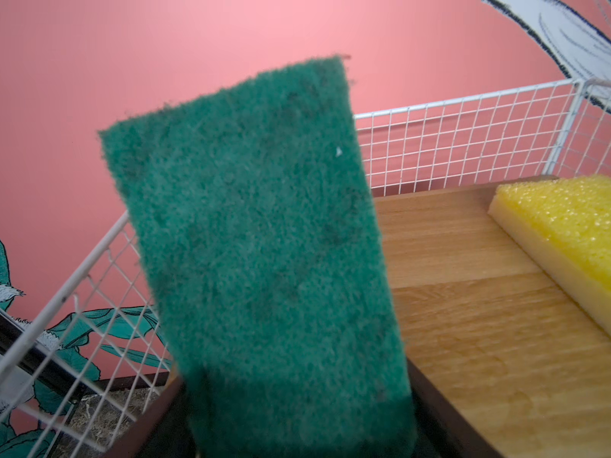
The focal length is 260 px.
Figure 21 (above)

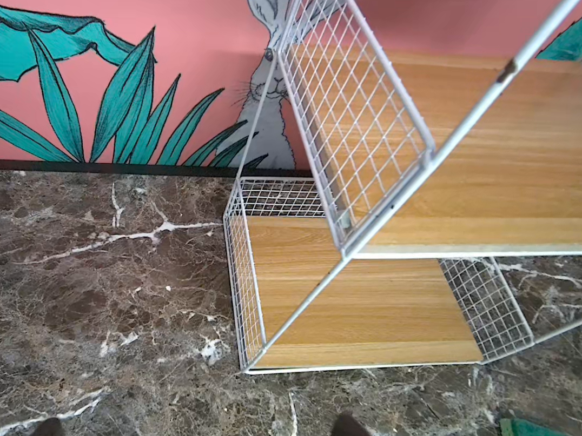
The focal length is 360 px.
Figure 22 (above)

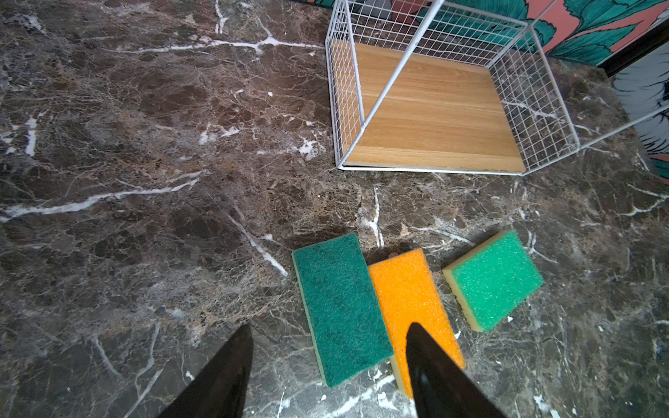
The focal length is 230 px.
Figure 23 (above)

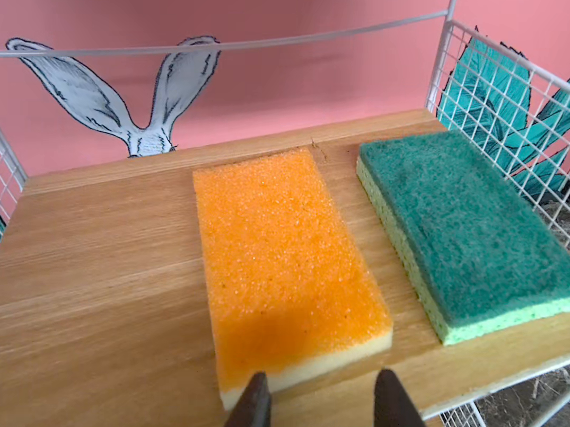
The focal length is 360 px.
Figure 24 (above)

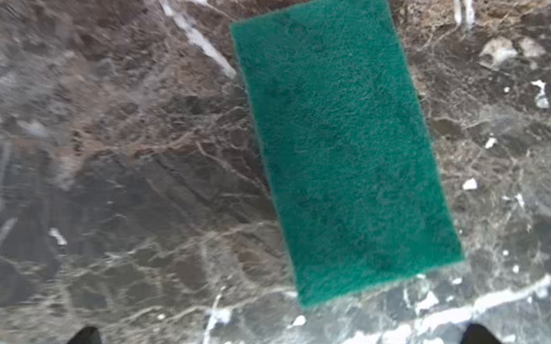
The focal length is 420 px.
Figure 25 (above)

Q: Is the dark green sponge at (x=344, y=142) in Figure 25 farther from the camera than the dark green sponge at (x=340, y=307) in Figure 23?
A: No
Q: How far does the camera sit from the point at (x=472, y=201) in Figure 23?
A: Approximately 33 cm
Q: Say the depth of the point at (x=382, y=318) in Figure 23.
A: Approximately 23 cm
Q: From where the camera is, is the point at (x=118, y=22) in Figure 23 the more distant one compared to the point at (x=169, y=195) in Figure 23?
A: Yes
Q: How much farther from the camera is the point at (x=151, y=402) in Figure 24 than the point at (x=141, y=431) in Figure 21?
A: 9 cm
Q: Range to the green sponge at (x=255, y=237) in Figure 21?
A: Approximately 7 cm
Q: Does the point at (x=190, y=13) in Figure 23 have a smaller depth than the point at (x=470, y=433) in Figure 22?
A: Yes
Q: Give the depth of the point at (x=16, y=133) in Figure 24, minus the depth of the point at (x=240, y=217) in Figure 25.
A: 15 cm
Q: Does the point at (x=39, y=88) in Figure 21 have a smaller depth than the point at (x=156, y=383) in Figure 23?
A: No
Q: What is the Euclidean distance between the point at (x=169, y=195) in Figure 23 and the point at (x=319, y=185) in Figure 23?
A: Approximately 16 cm
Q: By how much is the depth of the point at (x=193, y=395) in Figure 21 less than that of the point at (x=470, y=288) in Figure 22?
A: 50 cm
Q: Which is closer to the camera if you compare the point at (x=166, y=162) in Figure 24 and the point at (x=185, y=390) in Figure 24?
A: The point at (x=185, y=390) in Figure 24
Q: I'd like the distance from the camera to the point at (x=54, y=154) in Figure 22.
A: Approximately 47 cm
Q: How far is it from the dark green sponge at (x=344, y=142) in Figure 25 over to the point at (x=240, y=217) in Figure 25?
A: Approximately 6 cm
